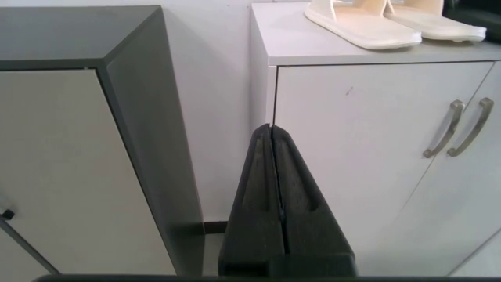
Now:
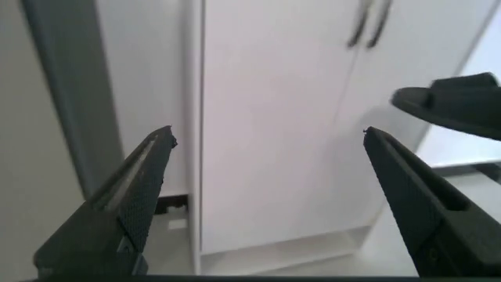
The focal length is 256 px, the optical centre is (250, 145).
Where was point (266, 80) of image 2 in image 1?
[338, 185]
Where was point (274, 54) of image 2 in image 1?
[347, 168]
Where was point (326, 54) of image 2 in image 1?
[401, 163]
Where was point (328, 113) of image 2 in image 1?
[399, 202]
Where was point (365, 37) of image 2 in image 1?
[448, 148]
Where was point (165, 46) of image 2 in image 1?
[237, 109]
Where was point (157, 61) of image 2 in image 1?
[229, 121]
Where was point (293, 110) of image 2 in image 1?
[363, 202]
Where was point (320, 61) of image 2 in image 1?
[395, 169]
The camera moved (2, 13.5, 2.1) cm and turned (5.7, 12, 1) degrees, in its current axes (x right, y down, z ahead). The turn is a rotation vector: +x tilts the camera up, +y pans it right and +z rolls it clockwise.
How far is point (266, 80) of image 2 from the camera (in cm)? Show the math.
Match in image 1: (338, 185)
Lens distortion: small
With the camera's turn undone = (338, 185) rotated by (-5.7, -12, -1) degrees = (283, 208)
Parallax in y = 208 - 80 = 128 px
Pixels from centre = 208 - 145 = 63 px
Depth = (focal length * move down - pixels from centre * move ahead) / parallax = (256 * 13.5 - 63 * 2.1) / 128 = (3456 - 132.3) / 128 = 3323.7 / 128 = 26.0 cm
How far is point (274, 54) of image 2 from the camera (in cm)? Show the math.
Match in image 1: (347, 168)
Lens distortion: small
With the camera's turn undone = (347, 168) rotated by (-5.7, -12, -1) degrees = (291, 191)
Parallax in y = 191 - 54 = 137 px
Pixels from centre = 191 - 145 = 46 px
Depth = (focal length * move down - pixels from centre * move ahead) / parallax = (256 * 13.5 - 46 * 2.1) / 137 = (3456 - 96.6) / 137 = 3359.4 / 137 = 24.5 cm
